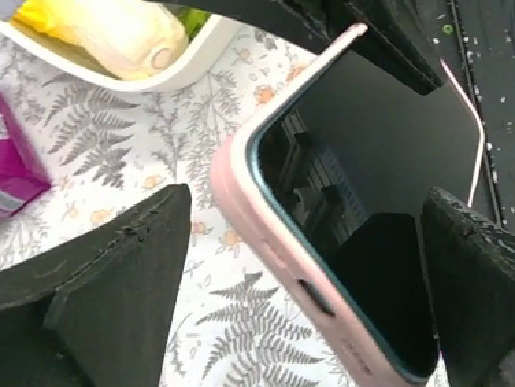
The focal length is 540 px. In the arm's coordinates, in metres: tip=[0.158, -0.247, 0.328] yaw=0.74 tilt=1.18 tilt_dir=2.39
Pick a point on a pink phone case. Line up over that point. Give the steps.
Pink phone case: pixel (245, 207)
Going straight down, the gripper lands at: (303, 200)
Error right in the image ~ -0.005 m
Error up in the image ~ -0.007 m
Image right, in the arm's axes = (cos(yaw), sin(yaw)) = (cos(0.74), sin(0.74)) = (0.738, 0.674)
Image up, in the arm's axes = (-sin(yaw), cos(yaw)) = (-0.674, 0.738)
Move = error right * image right + error up * image up = -0.005 * (0.738, 0.674) + (-0.007) * (-0.674, 0.738) = (0.001, -0.009) m
Goal = tip + move = (0.158, -0.247) + (0.001, -0.009) = (0.159, -0.256) m
Length of the move = sqrt(0.001**2 + (-0.009)**2) = 0.009 m
Lined up to begin with (within 0.02 m)? 0.009 < 0.02, so yes
